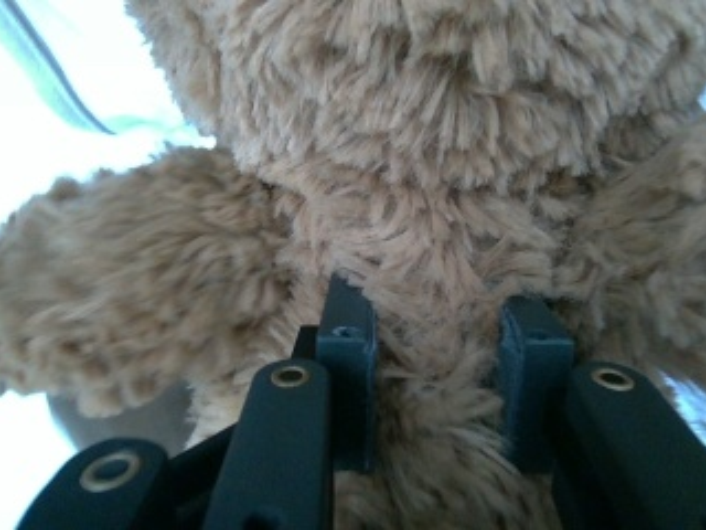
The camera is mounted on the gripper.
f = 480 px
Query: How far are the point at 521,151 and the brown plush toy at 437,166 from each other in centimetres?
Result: 1.5 centimetres
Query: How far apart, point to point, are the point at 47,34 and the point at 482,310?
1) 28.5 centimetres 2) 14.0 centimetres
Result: 1)
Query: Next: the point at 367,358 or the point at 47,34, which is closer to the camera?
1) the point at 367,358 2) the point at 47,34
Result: 1)
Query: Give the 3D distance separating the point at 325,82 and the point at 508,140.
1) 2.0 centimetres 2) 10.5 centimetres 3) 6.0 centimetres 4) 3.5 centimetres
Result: 4)
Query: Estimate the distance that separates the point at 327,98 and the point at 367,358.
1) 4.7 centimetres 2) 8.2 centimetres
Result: 1)
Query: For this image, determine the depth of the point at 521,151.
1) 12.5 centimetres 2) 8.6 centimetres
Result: 2)
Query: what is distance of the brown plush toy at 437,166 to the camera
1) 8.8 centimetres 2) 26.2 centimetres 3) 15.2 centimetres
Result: 1)
